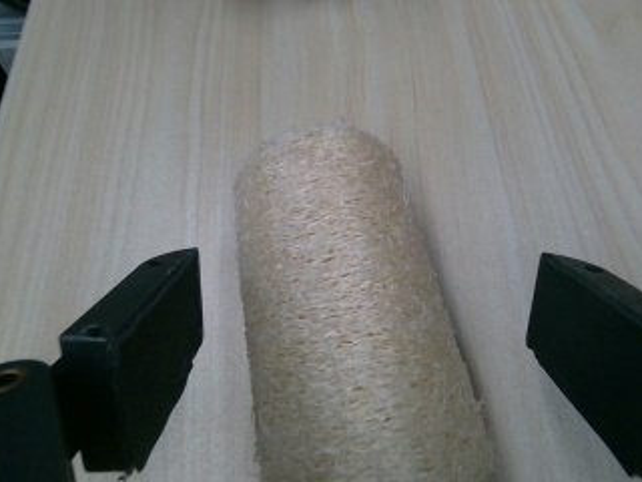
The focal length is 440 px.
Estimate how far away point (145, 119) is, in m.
0.166
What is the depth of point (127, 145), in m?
0.162
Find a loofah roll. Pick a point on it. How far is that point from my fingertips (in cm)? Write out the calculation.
Where the fingertips would meet: pixel (356, 266), depth ≈ 11.2 cm
Loofah roll: pixel (368, 416), depth ≈ 7.6 cm
Forward = object depth - fingertip depth = 7.6 - 11.2 = -3.6 cm
Right of the fingertips ≈ -0.1 cm
Down from the fingertips ≈ 2.4 cm
Straight-line distance = √(forward² + right² + down²) = √((-3.6)² + (-0.1)² + 2.4²) = 4.3 cm
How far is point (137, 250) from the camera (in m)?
0.146
